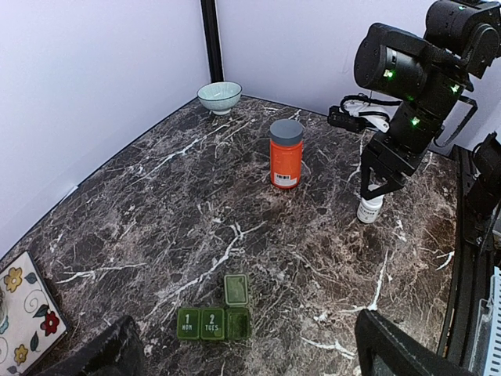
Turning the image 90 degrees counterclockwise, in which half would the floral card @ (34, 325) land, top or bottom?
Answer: bottom
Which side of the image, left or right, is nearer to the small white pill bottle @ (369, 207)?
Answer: right
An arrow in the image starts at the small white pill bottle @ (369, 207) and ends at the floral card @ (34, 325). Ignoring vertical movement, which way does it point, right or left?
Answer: left
